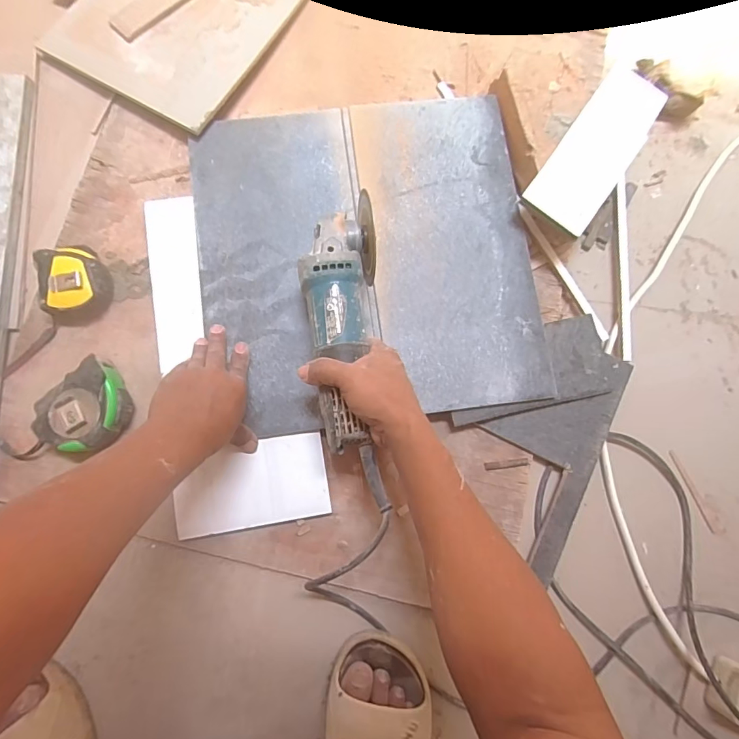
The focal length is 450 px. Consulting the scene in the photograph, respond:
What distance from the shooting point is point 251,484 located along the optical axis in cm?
49.4

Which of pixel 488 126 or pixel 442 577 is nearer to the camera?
pixel 442 577

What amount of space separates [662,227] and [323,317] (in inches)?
19.03

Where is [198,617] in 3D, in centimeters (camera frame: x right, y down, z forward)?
(-18.6, 26.9, 48.4)

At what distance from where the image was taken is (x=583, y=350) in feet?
1.76

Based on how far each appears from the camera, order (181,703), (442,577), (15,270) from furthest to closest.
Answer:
(15,270)
(181,703)
(442,577)

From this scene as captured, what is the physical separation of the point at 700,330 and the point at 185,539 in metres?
0.68

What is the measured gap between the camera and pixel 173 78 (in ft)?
1.79

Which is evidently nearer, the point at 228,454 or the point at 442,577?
the point at 442,577

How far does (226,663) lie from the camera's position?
0.48 meters

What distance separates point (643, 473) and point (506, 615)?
0.33 m

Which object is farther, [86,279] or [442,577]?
[86,279]

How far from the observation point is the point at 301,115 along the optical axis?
0.56 metres

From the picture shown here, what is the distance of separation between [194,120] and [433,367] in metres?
0.41

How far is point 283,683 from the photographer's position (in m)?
0.49

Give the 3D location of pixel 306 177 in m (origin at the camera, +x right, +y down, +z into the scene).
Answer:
(-0.077, -0.234, 0.542)

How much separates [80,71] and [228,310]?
369mm

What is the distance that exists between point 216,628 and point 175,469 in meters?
0.25

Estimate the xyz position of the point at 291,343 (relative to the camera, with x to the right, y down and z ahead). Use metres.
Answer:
(-0.089, -0.030, 0.509)

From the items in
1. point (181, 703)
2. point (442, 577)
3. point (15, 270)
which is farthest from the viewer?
point (15, 270)

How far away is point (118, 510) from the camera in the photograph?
270 mm

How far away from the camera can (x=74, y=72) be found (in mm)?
560

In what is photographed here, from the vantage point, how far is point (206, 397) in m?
0.40
